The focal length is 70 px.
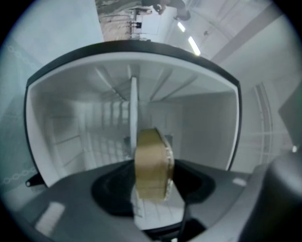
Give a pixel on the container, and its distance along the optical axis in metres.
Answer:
[154,163], 0.080 metres

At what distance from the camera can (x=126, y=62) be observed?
6.5 cm

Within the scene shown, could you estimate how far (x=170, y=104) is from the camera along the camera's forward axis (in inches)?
10.66

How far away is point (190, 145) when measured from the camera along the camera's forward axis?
0.224 meters

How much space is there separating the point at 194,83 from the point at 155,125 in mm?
192

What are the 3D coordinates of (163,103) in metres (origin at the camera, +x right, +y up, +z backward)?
(0.046, 0.066, -0.267)

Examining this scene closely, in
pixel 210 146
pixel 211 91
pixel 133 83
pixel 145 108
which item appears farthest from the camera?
pixel 145 108

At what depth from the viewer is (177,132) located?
286mm

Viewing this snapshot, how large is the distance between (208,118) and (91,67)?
0.772 feet

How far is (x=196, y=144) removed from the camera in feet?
0.646

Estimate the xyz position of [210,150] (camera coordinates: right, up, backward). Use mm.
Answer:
(148, -73, -149)

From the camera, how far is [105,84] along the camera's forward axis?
4.28 inches

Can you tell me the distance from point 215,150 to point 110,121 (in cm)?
32.0

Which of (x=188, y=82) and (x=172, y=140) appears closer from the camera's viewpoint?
(x=188, y=82)

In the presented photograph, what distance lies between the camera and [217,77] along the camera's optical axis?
3.15 inches

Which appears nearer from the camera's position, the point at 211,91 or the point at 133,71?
the point at 133,71

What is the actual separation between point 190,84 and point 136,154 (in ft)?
0.443

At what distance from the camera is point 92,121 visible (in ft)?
0.763
